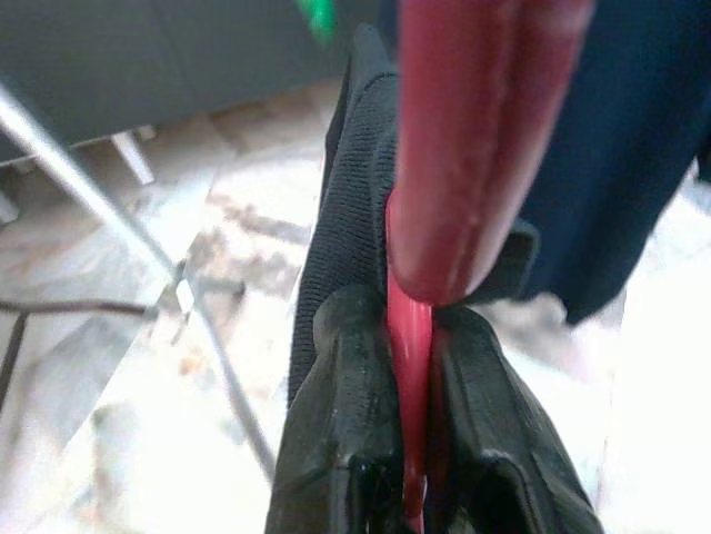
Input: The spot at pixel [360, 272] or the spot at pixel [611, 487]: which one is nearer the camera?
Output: That's the spot at pixel [360, 272].
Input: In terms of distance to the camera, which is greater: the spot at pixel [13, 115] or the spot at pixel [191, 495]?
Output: My answer is the spot at pixel [191, 495].
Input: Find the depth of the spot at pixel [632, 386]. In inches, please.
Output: Around 30.2 inches.
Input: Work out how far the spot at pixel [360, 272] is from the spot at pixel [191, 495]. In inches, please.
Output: Around 31.8 inches, point to point.
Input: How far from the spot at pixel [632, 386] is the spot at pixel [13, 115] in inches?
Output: Around 35.9 inches, point to point.
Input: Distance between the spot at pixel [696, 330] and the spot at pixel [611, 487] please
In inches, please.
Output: They're about 13.8 inches apart.
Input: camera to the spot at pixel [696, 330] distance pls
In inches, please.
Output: Roughly 32.2 inches.
